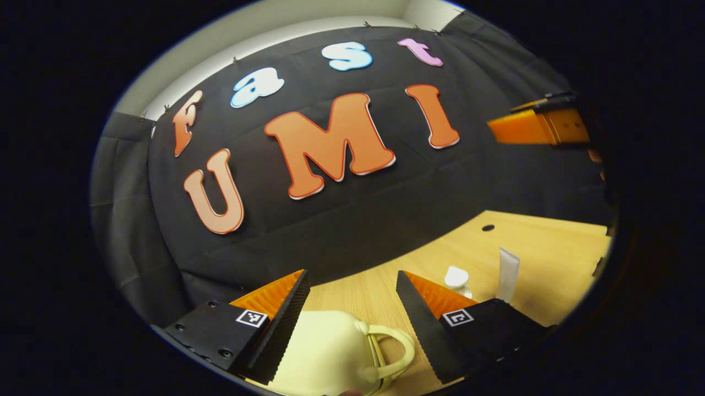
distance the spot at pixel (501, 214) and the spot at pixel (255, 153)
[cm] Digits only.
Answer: 104.0
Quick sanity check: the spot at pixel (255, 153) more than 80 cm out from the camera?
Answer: no
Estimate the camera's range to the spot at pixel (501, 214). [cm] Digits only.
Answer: 57.8
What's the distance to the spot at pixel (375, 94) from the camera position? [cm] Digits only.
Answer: 54.2
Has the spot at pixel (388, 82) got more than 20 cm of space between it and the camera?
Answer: yes
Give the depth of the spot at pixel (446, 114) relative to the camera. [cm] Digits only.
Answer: 57.8
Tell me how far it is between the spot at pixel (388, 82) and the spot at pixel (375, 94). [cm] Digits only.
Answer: 10.0
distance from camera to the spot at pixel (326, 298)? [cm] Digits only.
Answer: 55.9
